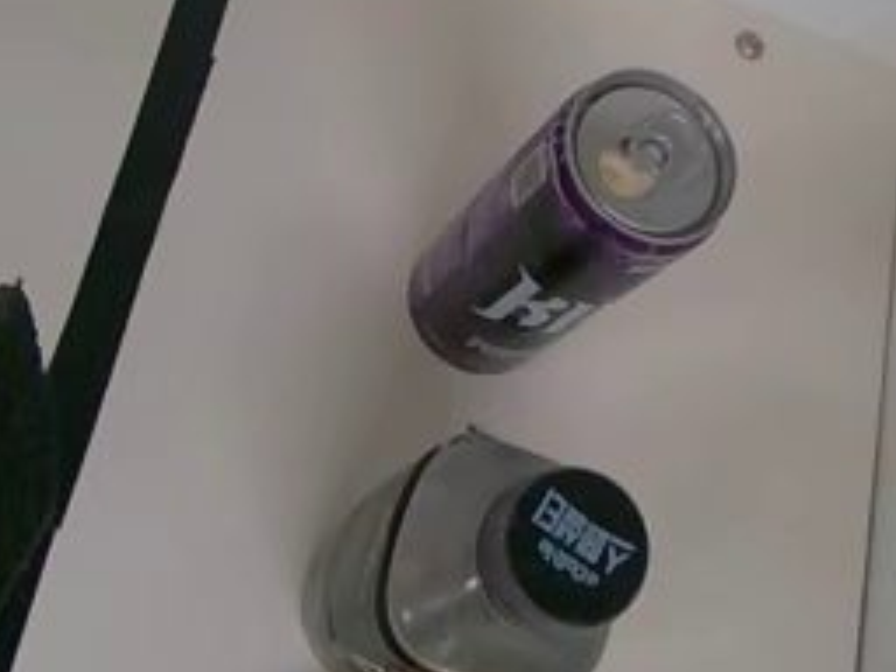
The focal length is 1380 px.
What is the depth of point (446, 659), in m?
0.353
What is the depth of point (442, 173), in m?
0.535
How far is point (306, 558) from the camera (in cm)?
46.6
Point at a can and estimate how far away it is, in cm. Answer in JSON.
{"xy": [565, 218], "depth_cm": 39.2}
